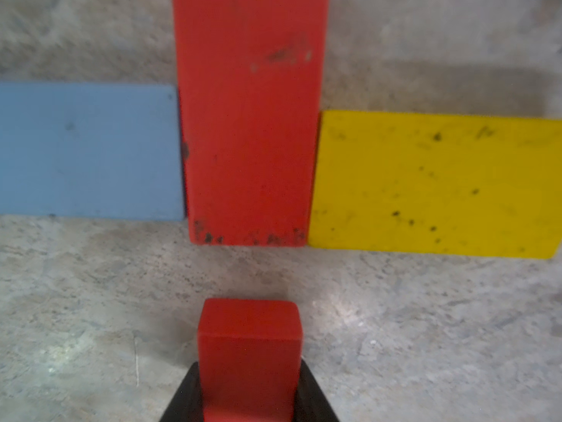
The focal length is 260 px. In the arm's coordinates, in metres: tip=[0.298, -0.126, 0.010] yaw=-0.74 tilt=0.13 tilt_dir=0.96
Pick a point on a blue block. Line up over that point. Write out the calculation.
Blue block: at (36, 149)
Spot straight below the gripper: (249, 368)
Gap right in the picture: about -0.048 m
Gap up in the picture: about 0.075 m
Picture right, in the arm's axes = (cos(yaw), sin(yaw)) = (cos(-0.74), sin(-0.74)) = (0.738, -0.674)
Picture up, in the arm's axes = (-sin(yaw), cos(yaw)) = (0.674, 0.738)
Move = gap right * picture right + gap up * picture up = -0.048 * (0.738, -0.674) + 0.075 * (0.674, 0.738) = (0.015, 0.088) m
New position = tip + move = (0.298, -0.126) + (0.015, 0.088) = (0.313, -0.038) m
Distance to move = sqrt(0.015^2 + 0.088^2) = 0.089 m
Lined up to begin with (within 0.02 m)? 0.089 >= 0.02, so no
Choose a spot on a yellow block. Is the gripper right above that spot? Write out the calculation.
Yellow block: at (442, 184)
Spot straight below the gripper: (249, 368)
Gap right in the picture: about 0.043 m
Gap up in the picture: about 0.068 m
Picture right, in the arm's axes = (cos(yaw), sin(yaw)) = (cos(-0.74), sin(-0.74)) = (0.738, -0.674)
Picture up, in the arm's axes = (-sin(yaw), cos(yaw)) = (0.674, 0.738)
Move = gap right * picture right + gap up * picture up = 0.043 * (0.738, -0.674) + 0.068 * (0.674, 0.738) = (0.078, 0.021) m
New position = tip + move = (0.298, -0.126) + (0.078, 0.021) = (0.376, -0.105) m
Distance to move = sqrt(0.078^2 + 0.021^2) = 0.081 m
Lined up (within 0.02 m)? 0.081 >= 0.02, so no
